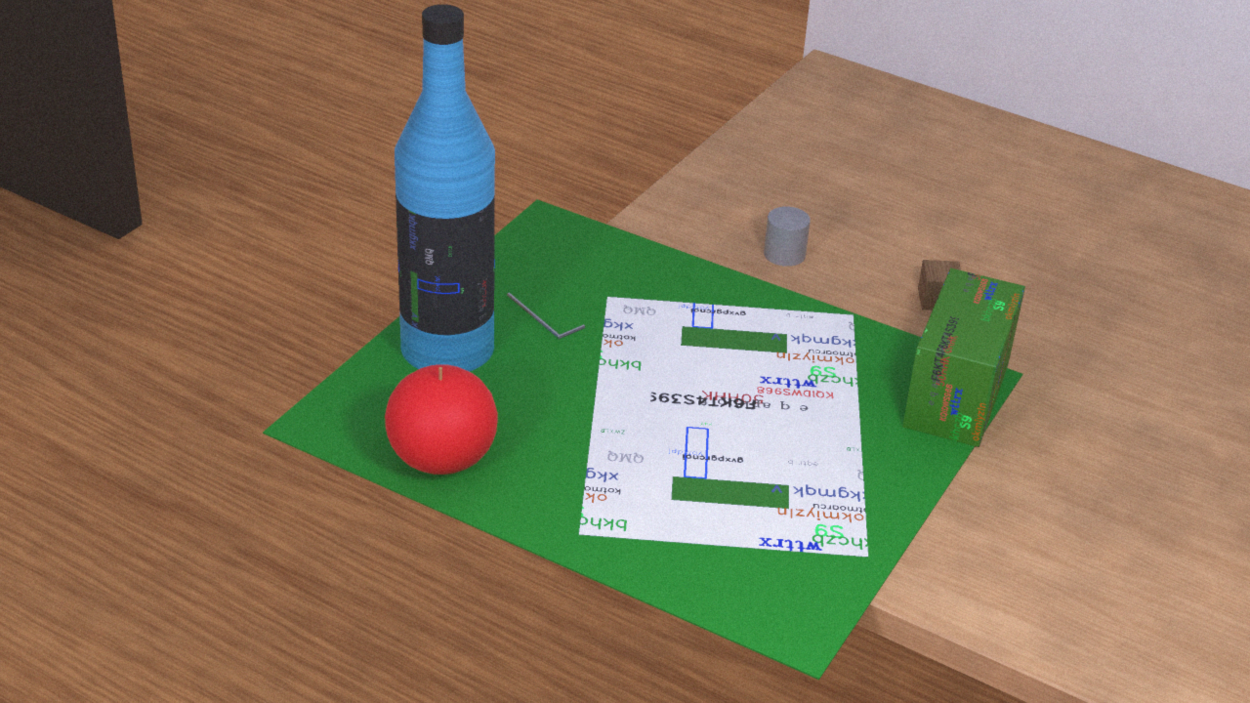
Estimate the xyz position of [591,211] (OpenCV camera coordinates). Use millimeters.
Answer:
(-52, -218, 2870)

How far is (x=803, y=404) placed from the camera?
146.9cm

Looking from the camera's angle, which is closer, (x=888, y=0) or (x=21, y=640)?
(x=888, y=0)

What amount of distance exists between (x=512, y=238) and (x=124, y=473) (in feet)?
3.012

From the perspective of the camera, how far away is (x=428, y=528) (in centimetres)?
228.3

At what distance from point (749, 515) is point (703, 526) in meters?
0.037

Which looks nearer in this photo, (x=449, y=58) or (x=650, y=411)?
(x=449, y=58)

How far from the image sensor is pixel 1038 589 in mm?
1318

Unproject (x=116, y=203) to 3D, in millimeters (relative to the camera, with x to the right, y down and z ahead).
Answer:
(-748, -218, 2710)

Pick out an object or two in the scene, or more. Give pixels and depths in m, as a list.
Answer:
- hex key [542, 322]: 1.536 m
- box [963, 356]: 1.396 m

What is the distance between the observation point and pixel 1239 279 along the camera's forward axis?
164.3 cm

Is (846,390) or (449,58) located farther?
(846,390)

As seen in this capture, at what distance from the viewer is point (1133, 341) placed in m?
1.562

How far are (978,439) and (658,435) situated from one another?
0.815 ft

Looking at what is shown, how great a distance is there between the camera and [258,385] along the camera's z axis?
2.491 meters

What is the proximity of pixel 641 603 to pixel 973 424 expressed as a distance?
0.847 metres

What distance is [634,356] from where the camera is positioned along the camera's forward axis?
1509 mm

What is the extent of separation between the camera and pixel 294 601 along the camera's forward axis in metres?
2.173
